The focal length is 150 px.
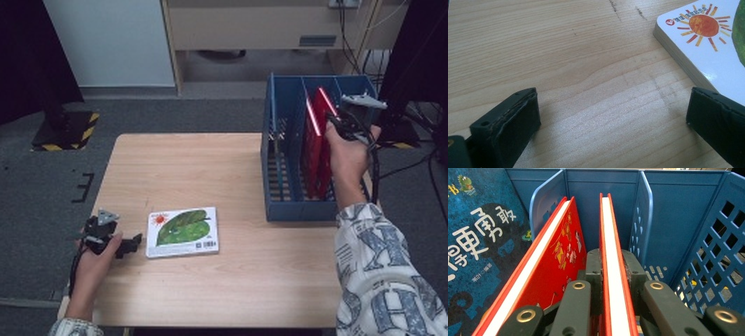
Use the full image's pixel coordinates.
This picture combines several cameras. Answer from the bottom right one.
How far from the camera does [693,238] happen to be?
0.19m

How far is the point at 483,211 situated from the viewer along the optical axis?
0.478 feet

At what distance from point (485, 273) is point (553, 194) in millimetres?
101

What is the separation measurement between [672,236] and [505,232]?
0.667 ft

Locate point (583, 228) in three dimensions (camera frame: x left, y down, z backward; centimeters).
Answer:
(1.8, -3.2, -20.6)

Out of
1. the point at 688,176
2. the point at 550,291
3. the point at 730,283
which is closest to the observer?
the point at 550,291

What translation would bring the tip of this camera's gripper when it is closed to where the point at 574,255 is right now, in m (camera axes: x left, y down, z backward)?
(0.031, -0.003, -0.051)

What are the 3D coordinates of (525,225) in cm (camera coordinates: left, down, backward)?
(9.2, -3.4, -19.9)

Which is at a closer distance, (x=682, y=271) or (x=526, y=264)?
(x=526, y=264)

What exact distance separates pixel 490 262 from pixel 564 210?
92 millimetres

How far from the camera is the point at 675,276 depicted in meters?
0.24

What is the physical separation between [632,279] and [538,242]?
0.216ft

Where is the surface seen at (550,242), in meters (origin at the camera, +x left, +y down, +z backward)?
(0.031, -0.006, -0.104)

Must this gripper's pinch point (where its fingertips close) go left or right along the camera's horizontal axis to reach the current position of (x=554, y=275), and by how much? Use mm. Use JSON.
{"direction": "left", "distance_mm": 39}

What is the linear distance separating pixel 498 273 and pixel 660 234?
0.20 metres

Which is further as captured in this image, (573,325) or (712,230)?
(712,230)

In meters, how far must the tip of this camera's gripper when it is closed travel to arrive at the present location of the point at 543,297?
0.05

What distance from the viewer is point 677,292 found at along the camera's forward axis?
9.18 inches

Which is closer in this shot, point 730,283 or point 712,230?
point 730,283

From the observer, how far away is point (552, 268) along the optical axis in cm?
10.6

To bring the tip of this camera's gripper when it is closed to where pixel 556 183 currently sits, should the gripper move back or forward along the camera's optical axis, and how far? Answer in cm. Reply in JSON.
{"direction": "forward", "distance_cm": 3.1}

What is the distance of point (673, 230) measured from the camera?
192mm

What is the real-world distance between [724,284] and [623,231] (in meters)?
0.12

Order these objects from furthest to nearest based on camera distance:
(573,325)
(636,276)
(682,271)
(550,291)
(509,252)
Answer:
(682,271)
(509,252)
(550,291)
(636,276)
(573,325)

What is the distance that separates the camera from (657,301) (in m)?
0.06

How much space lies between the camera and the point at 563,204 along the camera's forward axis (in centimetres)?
16.0

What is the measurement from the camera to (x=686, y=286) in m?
0.20
